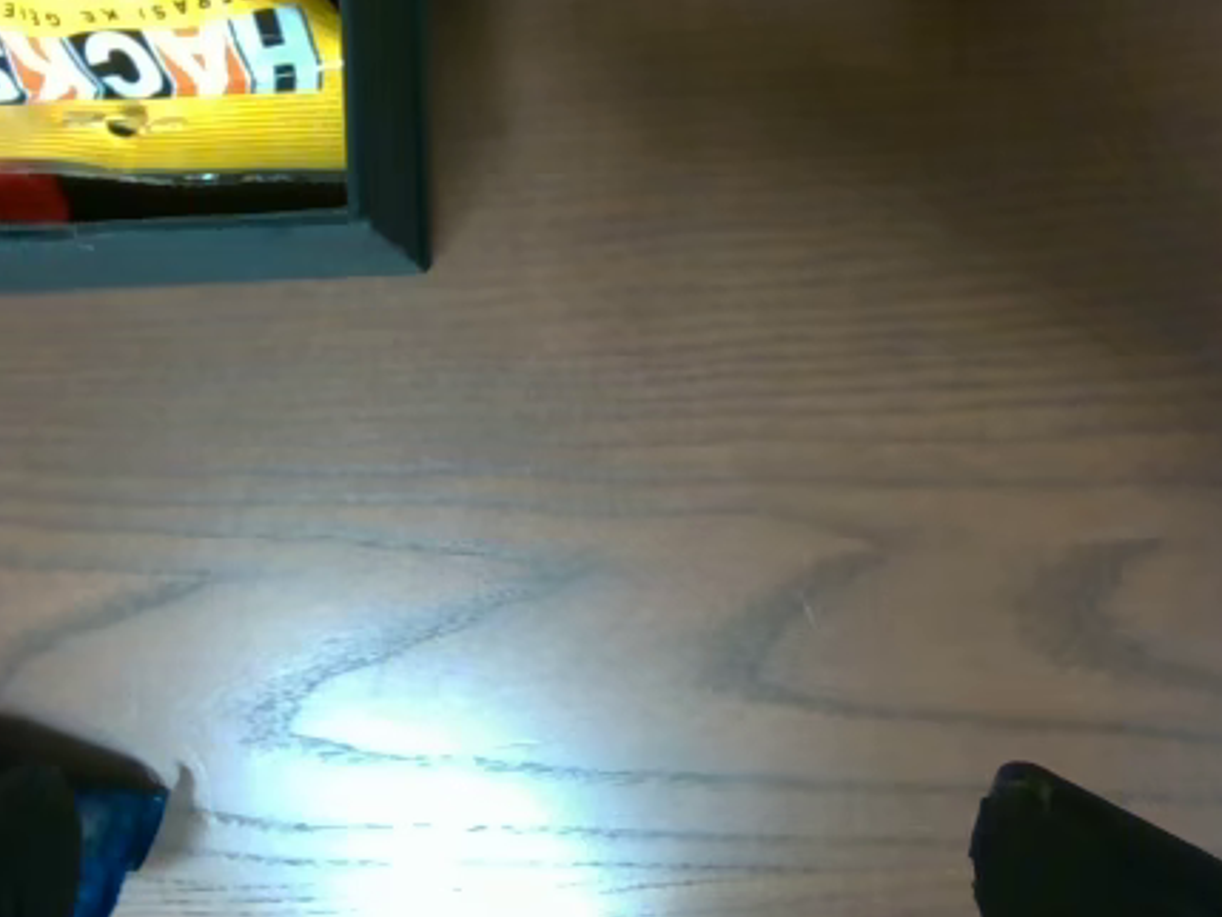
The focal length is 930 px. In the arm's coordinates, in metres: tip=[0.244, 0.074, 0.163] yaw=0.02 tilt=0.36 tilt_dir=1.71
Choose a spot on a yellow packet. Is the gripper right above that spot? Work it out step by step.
Yellow packet: pixel (146, 86)
Going straight down, the gripper lands at: (550, 578)
Offset right in the image ≈ -0.094 m
Offset up in the image ≈ 0.121 m
Image right, in the arm's axes = (cos(yaw), sin(yaw)) = (cos(0.02), sin(0.02)) = (1.000, 0.020)
Image up, in the arm's axes = (-sin(yaw), cos(yaw)) = (-0.020, 1.000)
Move = offset right × image right + offset up × image up = -0.094 × (1.000, 0.020) + 0.121 × (-0.020, 1.000) = (-0.096, 0.119) m
Goal = tip + move = (0.244, 0.074) + (-0.096, 0.119) = (0.148, 0.193) m
Length of the move = √((-0.096)² + 0.119²) = 0.153 m
Lined up (within 0.02 m)? 0.153 ≥ 0.02, so no
